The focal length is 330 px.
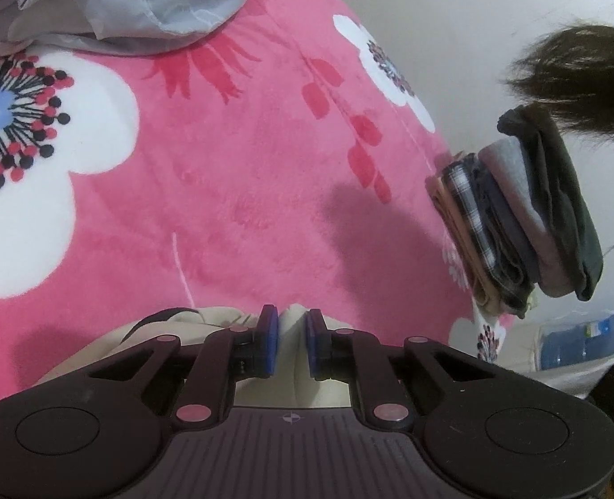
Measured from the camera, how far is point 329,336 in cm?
10.5

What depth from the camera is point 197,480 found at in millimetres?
43

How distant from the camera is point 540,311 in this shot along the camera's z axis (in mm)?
1167

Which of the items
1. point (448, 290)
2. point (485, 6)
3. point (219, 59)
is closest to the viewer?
point (219, 59)

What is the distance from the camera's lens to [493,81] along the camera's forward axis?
96.9cm

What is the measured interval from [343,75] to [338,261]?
0.886 ft

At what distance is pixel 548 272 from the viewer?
35.2 centimetres

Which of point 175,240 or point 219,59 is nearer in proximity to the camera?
point 175,240

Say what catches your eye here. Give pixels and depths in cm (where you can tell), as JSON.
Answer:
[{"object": "cream garment", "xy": [292, 337]}, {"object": "pink bed", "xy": [220, 177], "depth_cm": 25.0}]

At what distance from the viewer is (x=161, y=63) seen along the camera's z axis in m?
0.239

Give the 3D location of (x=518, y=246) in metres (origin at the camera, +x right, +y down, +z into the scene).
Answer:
(0.286, -0.002, 0.385)

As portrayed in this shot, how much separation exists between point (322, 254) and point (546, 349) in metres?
1.280

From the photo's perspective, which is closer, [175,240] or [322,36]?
[175,240]

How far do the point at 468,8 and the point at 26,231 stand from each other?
137.6cm

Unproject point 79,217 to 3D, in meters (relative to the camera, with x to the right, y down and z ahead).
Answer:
(-0.144, -0.019, 0.174)

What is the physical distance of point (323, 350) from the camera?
10.1cm

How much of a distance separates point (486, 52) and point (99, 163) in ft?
4.180

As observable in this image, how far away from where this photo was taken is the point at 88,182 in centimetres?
18.3
